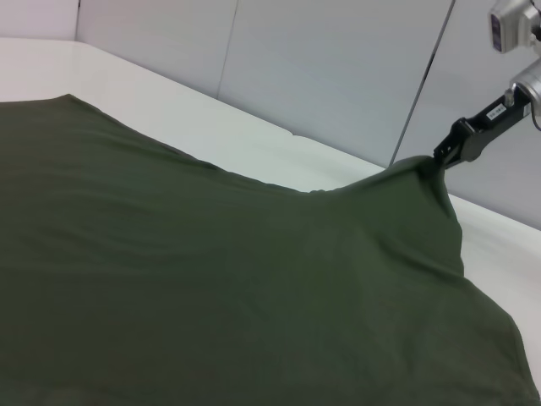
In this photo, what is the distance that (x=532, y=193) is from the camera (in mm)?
828

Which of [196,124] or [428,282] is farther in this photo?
[196,124]

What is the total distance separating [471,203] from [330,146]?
0.268 metres

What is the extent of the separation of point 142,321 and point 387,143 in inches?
25.90

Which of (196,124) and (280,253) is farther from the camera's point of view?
(196,124)

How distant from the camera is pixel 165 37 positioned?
42.86 inches

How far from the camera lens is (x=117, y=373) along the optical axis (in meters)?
0.324

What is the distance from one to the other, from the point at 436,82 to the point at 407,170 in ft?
0.788

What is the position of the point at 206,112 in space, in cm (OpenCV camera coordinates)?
(-10.7, -17.3, 94.9)

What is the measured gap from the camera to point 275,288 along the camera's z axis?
18.02 inches

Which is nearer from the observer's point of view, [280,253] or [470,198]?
[280,253]

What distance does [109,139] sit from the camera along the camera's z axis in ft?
2.228

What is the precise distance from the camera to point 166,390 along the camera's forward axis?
1.056ft

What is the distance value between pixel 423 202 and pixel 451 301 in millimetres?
200

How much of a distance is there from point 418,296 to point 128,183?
0.332 metres

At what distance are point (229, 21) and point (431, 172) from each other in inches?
21.02

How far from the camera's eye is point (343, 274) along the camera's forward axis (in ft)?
1.666

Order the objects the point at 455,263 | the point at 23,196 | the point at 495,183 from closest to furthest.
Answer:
the point at 23,196 → the point at 455,263 → the point at 495,183

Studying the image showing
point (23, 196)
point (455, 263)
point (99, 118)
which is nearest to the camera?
point (23, 196)

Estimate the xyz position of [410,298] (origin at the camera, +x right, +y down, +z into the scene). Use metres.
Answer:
(0.138, 0.087, 0.492)

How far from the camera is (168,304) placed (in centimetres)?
39.9

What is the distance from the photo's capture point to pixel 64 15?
1.134m

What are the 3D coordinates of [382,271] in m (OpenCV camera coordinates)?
(0.120, 0.067, 0.528)
